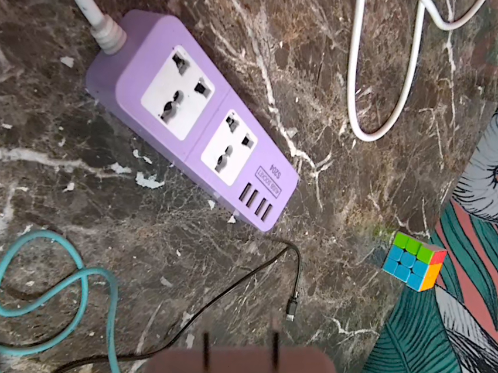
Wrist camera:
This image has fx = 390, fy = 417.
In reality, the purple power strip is 5.1 centimeters wide.
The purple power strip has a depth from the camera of 19.2 centimeters.
